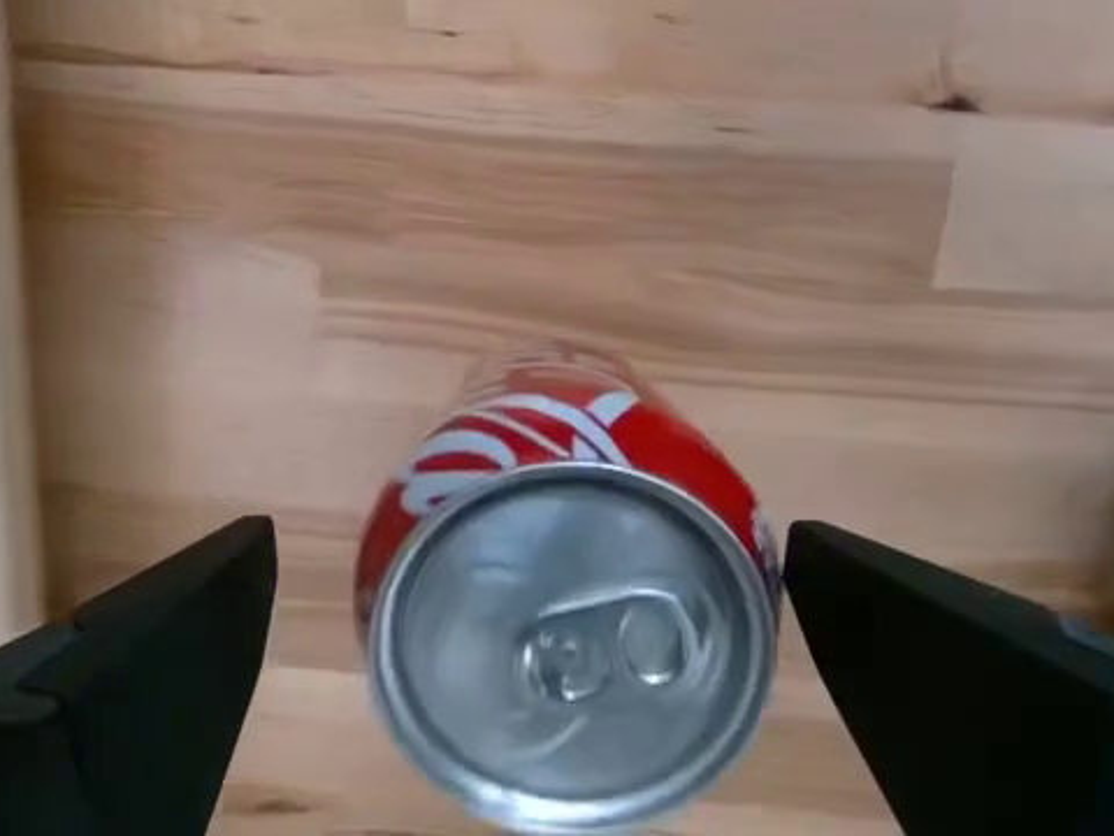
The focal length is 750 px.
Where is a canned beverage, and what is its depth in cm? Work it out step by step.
Location: (569, 558)
Edge pixels: (407, 463), (734, 756)
Size in the image = √((734 - 407)² + (756 - 463)²) = 439 px
True size ≈ 6.0 cm
Distance = focal length × true size / size in the image = 750 × 6.0 / 439 = 10.3 cm
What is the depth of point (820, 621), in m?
0.10
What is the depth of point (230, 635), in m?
0.09
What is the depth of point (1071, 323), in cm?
19.6
